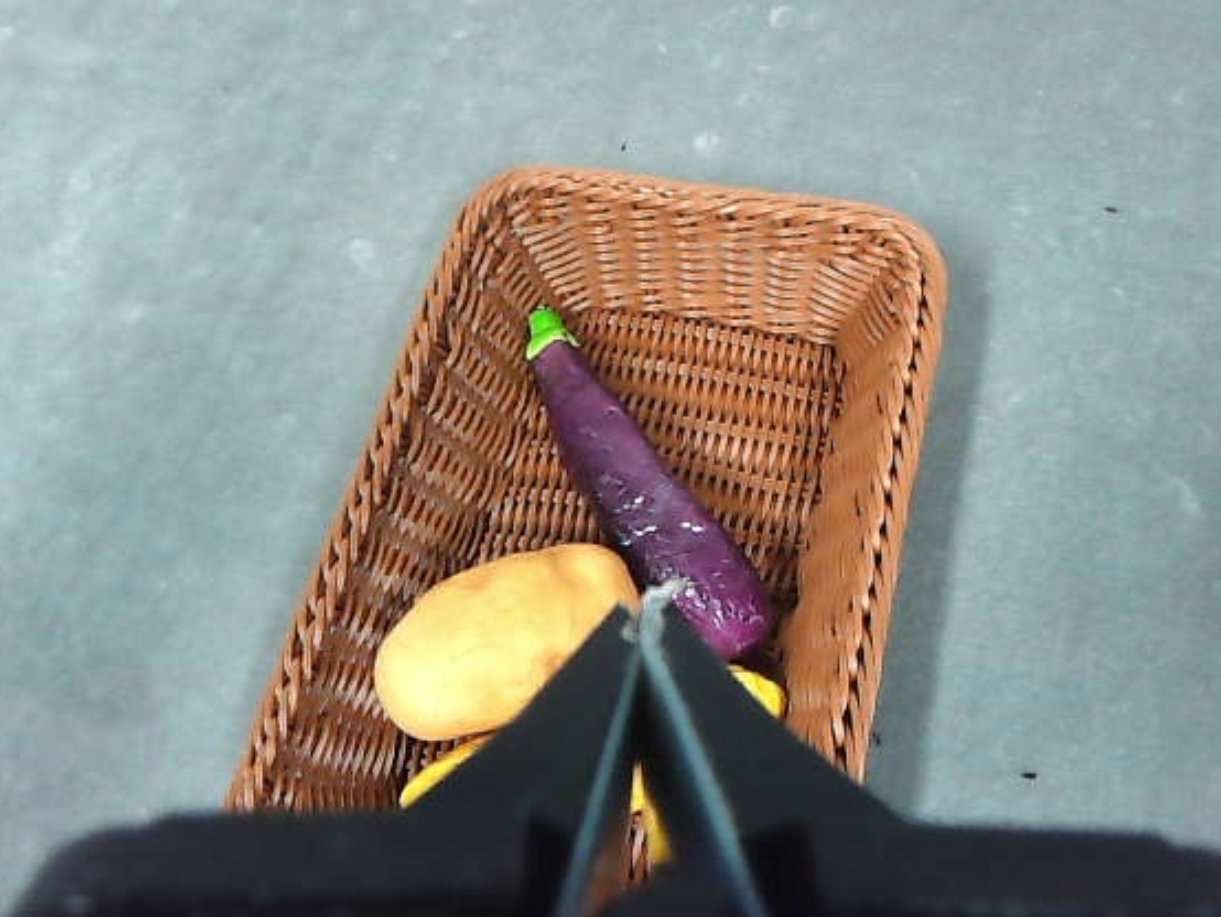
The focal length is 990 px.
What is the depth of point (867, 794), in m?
0.083
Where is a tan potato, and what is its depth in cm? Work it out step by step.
Location: (488, 642)
Edge pixels: (395, 725), (585, 545)
Span in the image = sqrt((585 - 395)^2 + (725 - 545)^2) = 262 px
Physical span: about 8.5 cm
Distance from the camera = focal length * physical span / span in the image = 990 * 8.5 / 262 = 32.1 cm
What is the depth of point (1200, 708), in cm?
35.2
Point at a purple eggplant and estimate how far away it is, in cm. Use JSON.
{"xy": [638, 488], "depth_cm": 35.6}
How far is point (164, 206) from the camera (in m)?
0.502
